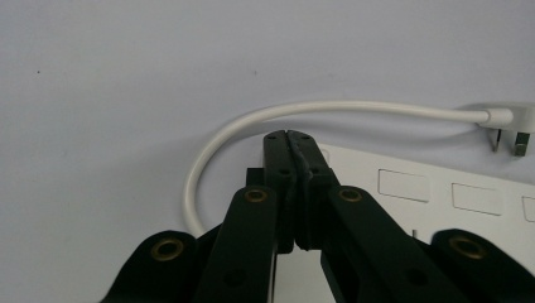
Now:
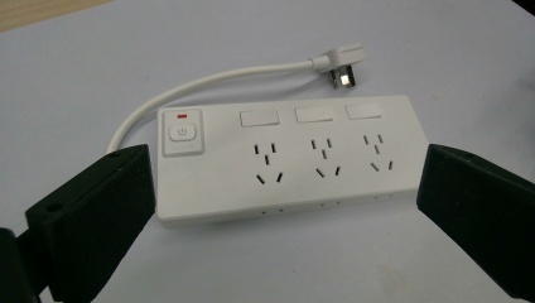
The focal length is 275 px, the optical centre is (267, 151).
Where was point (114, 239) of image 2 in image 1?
on the gripper
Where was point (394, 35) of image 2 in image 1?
out of view
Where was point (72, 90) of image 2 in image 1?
[163, 66]
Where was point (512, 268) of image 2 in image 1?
on the gripper
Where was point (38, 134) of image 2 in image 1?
[113, 118]
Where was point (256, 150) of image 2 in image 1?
hidden
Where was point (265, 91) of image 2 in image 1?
[402, 132]
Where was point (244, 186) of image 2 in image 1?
hidden
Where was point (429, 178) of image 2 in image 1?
on the gripper
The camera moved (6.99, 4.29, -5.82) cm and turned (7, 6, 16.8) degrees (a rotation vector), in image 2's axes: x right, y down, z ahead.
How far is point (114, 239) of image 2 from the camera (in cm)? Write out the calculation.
In image 1: it moves with the camera, so can't triangulate
Depth ≈ 7.0 cm
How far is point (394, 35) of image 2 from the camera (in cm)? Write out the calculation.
In image 1: out of view, so can't triangulate
Depth ≈ 31.1 cm
